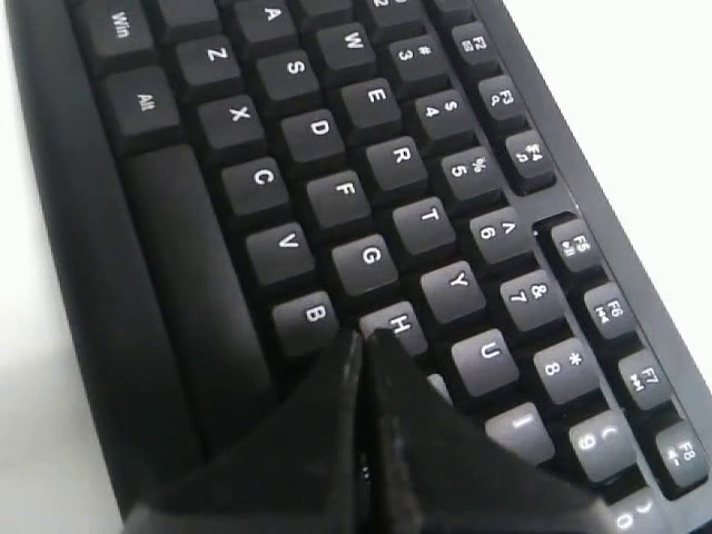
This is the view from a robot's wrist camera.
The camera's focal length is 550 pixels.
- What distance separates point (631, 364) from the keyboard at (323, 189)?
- about 91 millimetres
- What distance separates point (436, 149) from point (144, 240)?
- about 81 millimetres
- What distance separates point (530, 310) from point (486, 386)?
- about 23 millimetres
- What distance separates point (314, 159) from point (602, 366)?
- about 92 millimetres
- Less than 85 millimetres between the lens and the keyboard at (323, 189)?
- no
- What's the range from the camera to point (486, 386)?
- about 134 millimetres
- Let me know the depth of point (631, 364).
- about 142 millimetres
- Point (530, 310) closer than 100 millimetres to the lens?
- no
